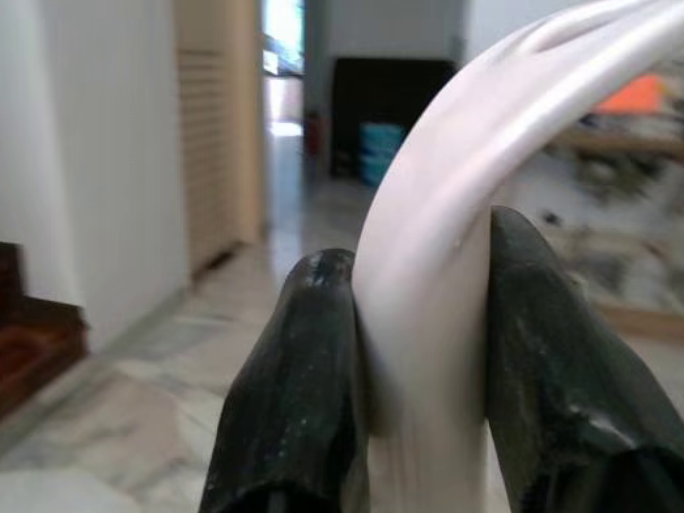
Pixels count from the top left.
Operator: So how far away from us is the spot at pixel (608, 84) in this picture?
A. 62 millimeters B. 103 millimeters
Robot: A
Operator: Figure out whether the spot at pixel (419, 495) or the spot at pixel (467, 204) is nearer the camera.
A. the spot at pixel (419, 495) B. the spot at pixel (467, 204)
Robot: B
Operator: Estimate how far from the lens the spot at pixel (484, 308) is.
A. 73 millimeters B. 157 millimeters C. 339 millimeters
Robot: A
